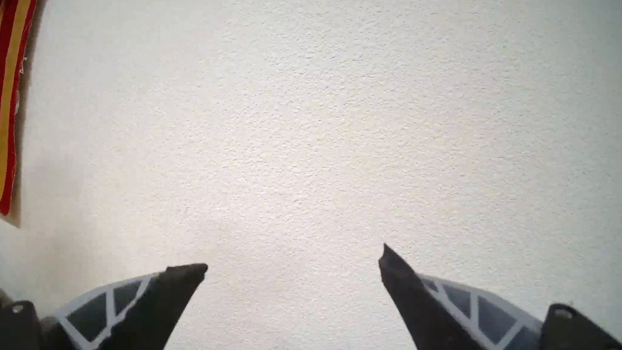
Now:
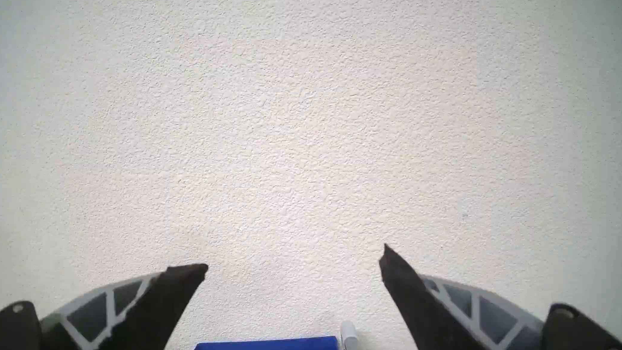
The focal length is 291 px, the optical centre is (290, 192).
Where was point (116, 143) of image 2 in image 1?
[240, 147]
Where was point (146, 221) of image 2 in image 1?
[249, 231]
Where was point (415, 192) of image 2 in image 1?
[537, 269]
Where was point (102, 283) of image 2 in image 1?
hidden
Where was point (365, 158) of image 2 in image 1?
[499, 223]
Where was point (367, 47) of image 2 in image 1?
[524, 111]
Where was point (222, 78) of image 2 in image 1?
[369, 109]
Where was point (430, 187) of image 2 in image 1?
[552, 267]
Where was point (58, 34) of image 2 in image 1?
[201, 21]
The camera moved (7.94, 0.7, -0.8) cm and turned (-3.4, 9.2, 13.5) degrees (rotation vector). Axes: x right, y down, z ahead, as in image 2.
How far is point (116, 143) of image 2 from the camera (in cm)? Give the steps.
In image 1: (240, 147)
Lens distortion: too large to triangulate
Estimated depth ≈ 31.7 cm
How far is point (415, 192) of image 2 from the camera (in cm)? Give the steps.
In image 1: (537, 269)
Lens distortion: too large to triangulate
Estimated depth ≈ 30.1 cm
